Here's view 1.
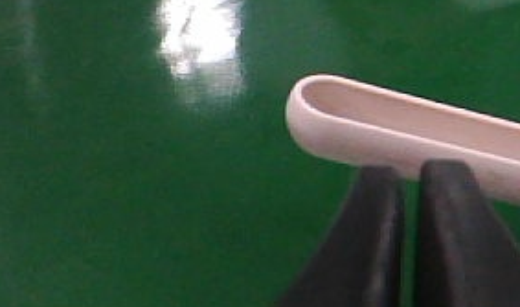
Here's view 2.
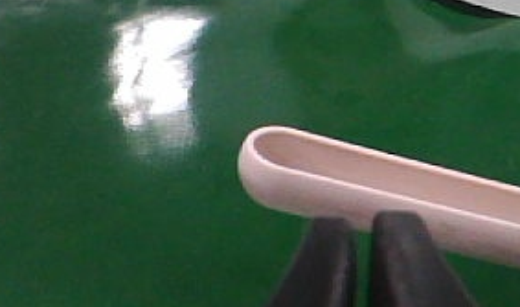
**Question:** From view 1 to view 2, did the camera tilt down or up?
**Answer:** up

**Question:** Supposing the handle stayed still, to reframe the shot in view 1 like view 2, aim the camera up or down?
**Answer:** up

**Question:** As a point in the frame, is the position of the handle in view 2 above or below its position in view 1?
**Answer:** below

